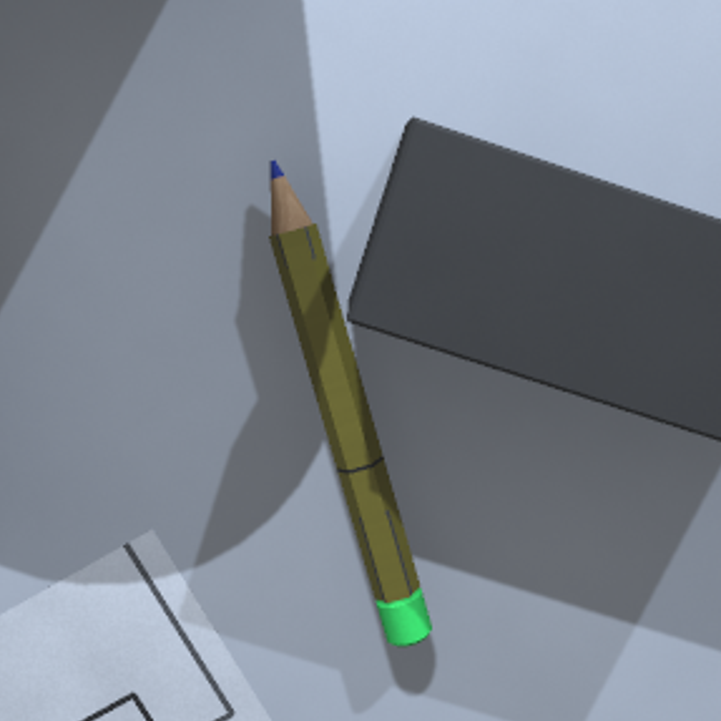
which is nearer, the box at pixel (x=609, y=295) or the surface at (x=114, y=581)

box at pixel (x=609, y=295)

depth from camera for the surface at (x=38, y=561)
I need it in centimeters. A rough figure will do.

23

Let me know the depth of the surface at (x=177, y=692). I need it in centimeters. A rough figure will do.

24

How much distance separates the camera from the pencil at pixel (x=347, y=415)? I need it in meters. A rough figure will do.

0.22

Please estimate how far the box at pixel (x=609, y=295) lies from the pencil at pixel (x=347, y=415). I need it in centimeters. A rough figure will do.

6

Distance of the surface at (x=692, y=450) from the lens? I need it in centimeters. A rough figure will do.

23

